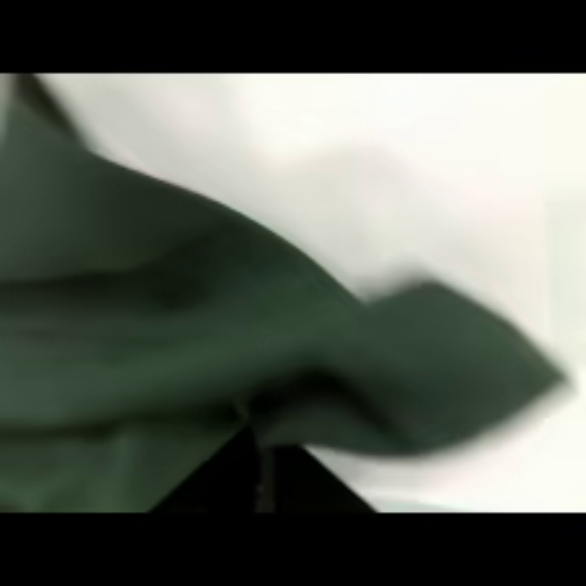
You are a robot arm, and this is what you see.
closer one? the spot at pixel 482,299 / the spot at pixel 98,249
1: the spot at pixel 98,249
2: the spot at pixel 482,299
2: the spot at pixel 482,299
Find the depth of the spot at pixel 181,116.
1: 10.8 inches
2: 4.2 inches
3: 6.7 inches
4: 17.4 inches
3: 6.7 inches
Would the spot at pixel 370,333 be more than 5 inches from the camera in this shot?
1: Yes
2: No
1: Yes
how far between the spot at pixel 459,223 and the spot at pixel 205,289
1: 3.2 inches
2: 2.1 inches
1: 3.2 inches
Please determine whether the spot at pixel 385,121 is closer to the camera than the spot at pixel 205,289.
1: No
2: Yes
2: Yes
How far is the spot at pixel 181,116 located from the spot at pixel 98,249?
1: 4.1 inches
2: 1.0 inches
3: 8.2 inches
4: 2.0 inches
4: 2.0 inches
